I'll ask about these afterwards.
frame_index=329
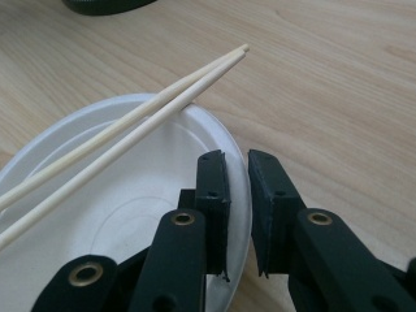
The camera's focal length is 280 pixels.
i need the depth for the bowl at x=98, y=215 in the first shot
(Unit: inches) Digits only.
6.2
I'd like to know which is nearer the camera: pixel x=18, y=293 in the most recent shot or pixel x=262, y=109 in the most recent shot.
pixel x=18, y=293 in the most recent shot
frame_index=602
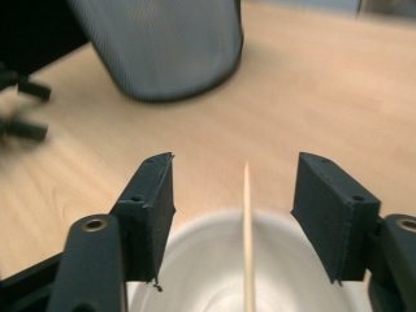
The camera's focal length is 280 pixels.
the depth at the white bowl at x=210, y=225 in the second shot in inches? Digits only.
7.6
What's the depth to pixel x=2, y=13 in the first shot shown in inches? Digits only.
14.4
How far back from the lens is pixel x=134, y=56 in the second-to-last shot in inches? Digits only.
9.8
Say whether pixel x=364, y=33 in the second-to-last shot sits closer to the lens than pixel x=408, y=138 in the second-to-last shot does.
No
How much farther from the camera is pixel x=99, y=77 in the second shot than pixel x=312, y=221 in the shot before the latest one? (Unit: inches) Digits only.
14.9
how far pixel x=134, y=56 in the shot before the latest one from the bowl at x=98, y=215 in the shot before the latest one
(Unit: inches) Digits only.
5.9
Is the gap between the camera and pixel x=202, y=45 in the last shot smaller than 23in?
Yes
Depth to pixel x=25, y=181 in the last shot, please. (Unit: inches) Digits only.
12.5
